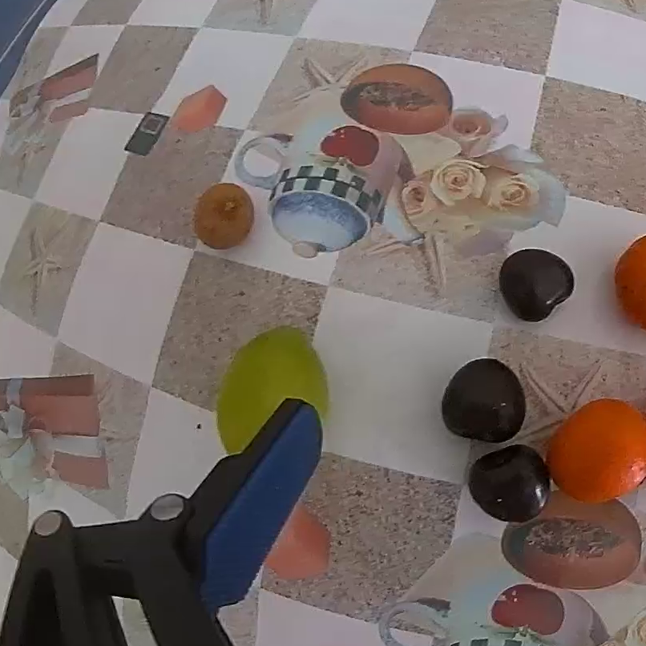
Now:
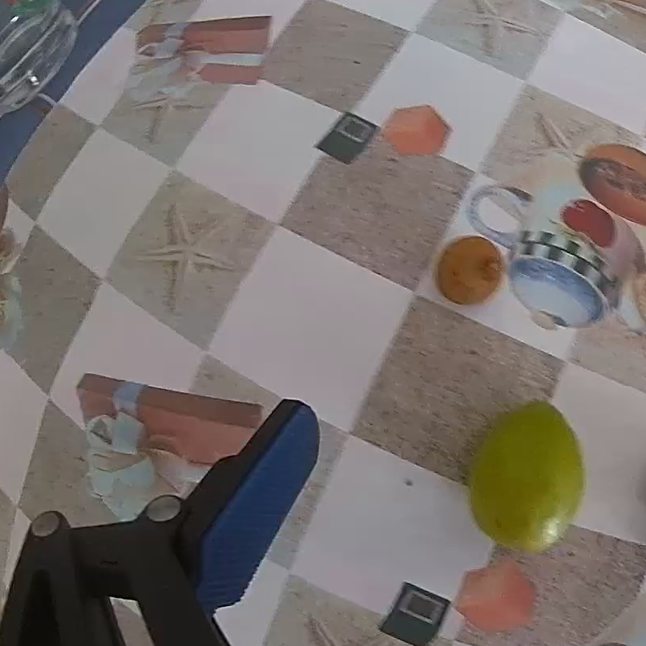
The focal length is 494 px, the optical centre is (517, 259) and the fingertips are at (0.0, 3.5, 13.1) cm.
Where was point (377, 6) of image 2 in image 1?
[174, 16]
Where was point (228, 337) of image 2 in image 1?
[68, 322]
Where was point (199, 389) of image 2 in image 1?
[55, 372]
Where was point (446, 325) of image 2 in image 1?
[219, 273]
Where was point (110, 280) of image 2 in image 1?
out of view
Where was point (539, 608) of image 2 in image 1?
[336, 554]
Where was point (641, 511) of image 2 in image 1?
[432, 441]
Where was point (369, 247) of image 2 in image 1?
[160, 220]
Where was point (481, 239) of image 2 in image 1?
[228, 185]
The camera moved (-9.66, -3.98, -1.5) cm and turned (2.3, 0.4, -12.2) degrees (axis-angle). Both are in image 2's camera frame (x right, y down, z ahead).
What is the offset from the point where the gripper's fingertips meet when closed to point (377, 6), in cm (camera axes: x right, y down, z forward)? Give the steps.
Same point in image 1: (174, 16)
Lens distortion: too large to triangulate
Estimated depth ≈ 23.8 cm
Right of the camera ≈ -7.7 cm
Down from the camera ≈ -13.9 cm
Offset = (right, down, depth) - fingertips = (-7.7, -13.9, 23.8) - (0.0, 3.5, 13.1) = (-7.7, -17.4, 10.7) cm
Between the fingers? no
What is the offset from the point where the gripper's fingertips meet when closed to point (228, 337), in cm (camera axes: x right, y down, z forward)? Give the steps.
Same point in image 1: (68, 322)
Lens distortion: too large to triangulate
Estimated depth ≈ 17.0 cm
Right of the camera ≈ -11.5 cm
Down from the camera ≈ 3.1 cm
Offset = (right, down, depth) - fingertips = (-11.5, 3.1, 17.0) - (0.0, 3.5, 13.1) = (-11.5, -0.4, 3.9) cm
Between the fingers? no
